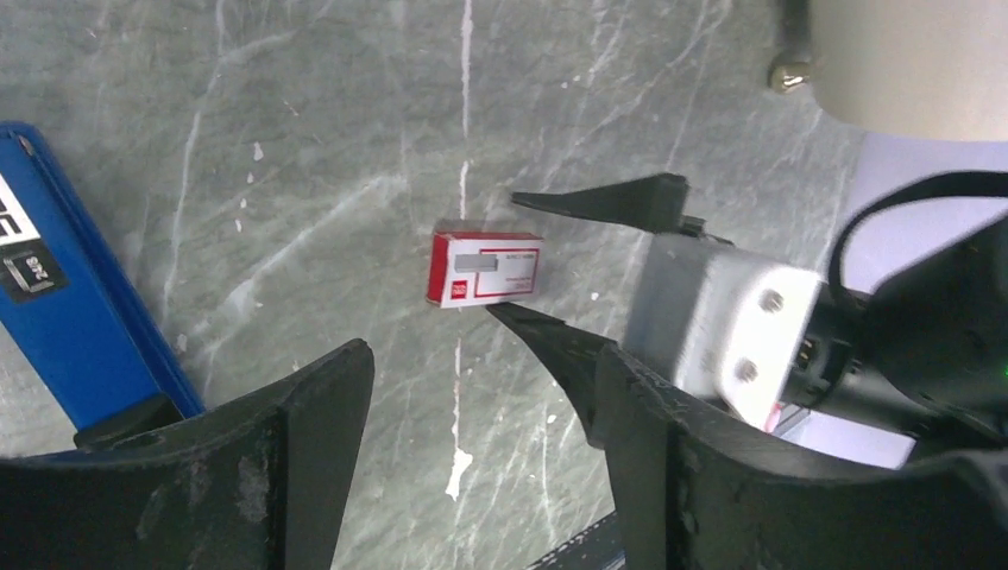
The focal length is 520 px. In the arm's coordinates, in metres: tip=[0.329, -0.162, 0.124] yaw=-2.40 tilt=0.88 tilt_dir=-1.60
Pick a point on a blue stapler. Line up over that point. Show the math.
Blue stapler: pixel (75, 317)
Going straight down, the gripper lands at: (327, 266)
Error right in the image ≈ -0.090 m
Error up in the image ≈ 0.009 m (as if seen from straight overhead; perspective puts the point's pixel below the landing spot)
Image right, in the arm's axes = (cos(yaw), sin(yaw)) = (cos(-2.40), sin(-2.40)) = (-0.737, -0.675)
Image up, in the arm's axes = (-sin(yaw), cos(yaw)) = (0.675, -0.737)
Move = error right · image right + error up · image up = -0.090 · (-0.737, -0.675) + 0.009 · (0.675, -0.737) = (0.072, 0.054) m
Goal = tip + move = (0.329, -0.162) + (0.072, 0.054) = (0.401, -0.108) m
Length of the move = √(0.072² + 0.054²) = 0.090 m
Lined up before the move (within 0.02 m)? 0.090 ≥ 0.02, so no
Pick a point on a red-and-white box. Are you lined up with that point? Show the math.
Red-and-white box: pixel (484, 261)
Going straight down, the gripper lands at: (327, 266)
Error right in the image ≈ 0.082 m
Error up in the image ≈ -0.008 m
Image right, in the arm's axes = (cos(yaw), sin(yaw)) = (cos(-2.40), sin(-2.40)) = (-0.737, -0.675)
Image up, in the arm's axes = (-sin(yaw), cos(yaw)) = (0.675, -0.737)
Move = error right · image right + error up · image up = 0.082 · (-0.737, -0.675) + (-0.008) · (0.675, -0.737) = (-0.066, -0.049) m
Goal = tip + move = (0.329, -0.162) + (-0.066, -0.049) = (0.263, -0.211) m
Length of the move = √((-0.066)² + (-0.049)²) = 0.082 m
Lined up (within 0.02 m)? 0.082 ≥ 0.02, so no
